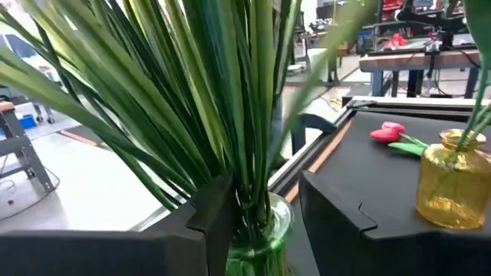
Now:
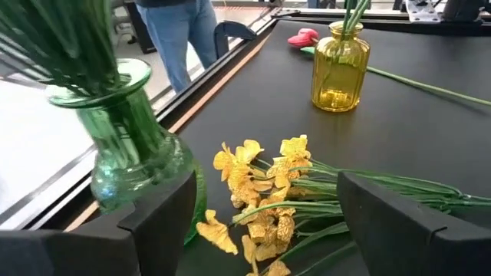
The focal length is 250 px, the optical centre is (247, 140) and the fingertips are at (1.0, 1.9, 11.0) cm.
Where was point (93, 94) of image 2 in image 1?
[249, 242]
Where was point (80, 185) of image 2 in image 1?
out of view
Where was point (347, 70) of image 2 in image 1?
[466, 184]
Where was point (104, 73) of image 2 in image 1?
[262, 212]
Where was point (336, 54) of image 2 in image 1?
[450, 165]
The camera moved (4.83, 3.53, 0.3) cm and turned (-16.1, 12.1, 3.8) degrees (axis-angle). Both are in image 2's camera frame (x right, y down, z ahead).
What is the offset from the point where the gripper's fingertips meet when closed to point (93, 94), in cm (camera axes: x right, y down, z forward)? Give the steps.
Same point in image 1: (249, 242)
Lens distortion: small
Without the rotation = (249, 242) rotated by (16.1, -12.1, -3.8) degrees = (201, 169)
Disparity in x = 201 − 93 = 108 px
Pixels from centre = 201 − 247 = -46 px
Depth = (focal length × move right − pixels from centre × move ahead) ÷ disparity = (250 × 4.83 − (-46) × 0.3) ÷ 108 = (1207.5 − (-13.8)) ÷ 108 = 1221.3 ÷ 108 = 11.3 cm
Right of the camera = (x − centre x) × depth ÷ focal length = (93 − 247) × 11.3 ÷ 250 = -7.0 cm
Down from the camera = (y − centre y) × depth ÷ focal length = (94 − 140) × 11.3 ÷ 250 = -2.1 cm
From the fingertips = (right, down, depth) − fingertips = (-7.0, -2.1, 11.3) − (1.0, 1.9, 11.0) = (-8.0, -4.0, 0.3) cm
If I closed now, would that point be between the fingertips? no
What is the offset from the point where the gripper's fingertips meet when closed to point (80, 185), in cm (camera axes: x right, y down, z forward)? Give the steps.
Same point in image 1: out of view, so can't triangulate
Estimated depth ≈ 23.8 cm
Right of the camera ≈ -16.1 cm
Down from the camera ≈ 4.3 cm
From the fingertips = (right, down, depth) − fingertips = (-16.1, 4.3, 23.8) − (1.0, 1.9, 11.0) = (-17.1, 2.4, 12.8) cm
If I closed now, would that point be between the fingertips? no
